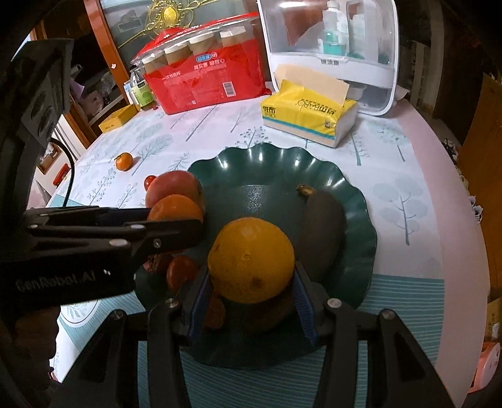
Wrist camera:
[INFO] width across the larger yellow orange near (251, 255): 47 millimetres
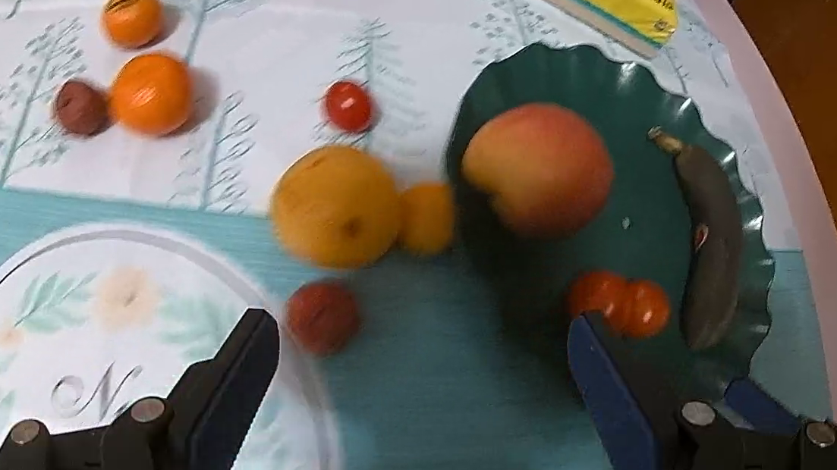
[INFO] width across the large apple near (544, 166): 59 millimetres
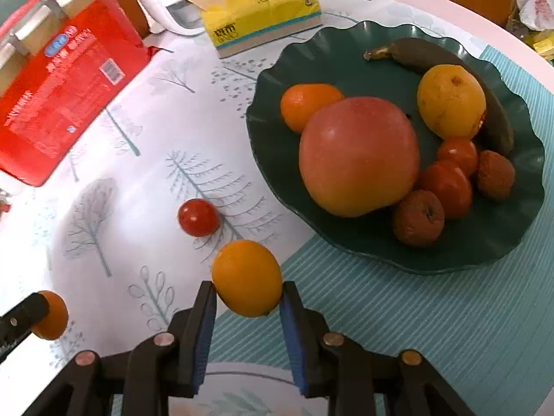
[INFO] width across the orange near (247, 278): 29 millimetres
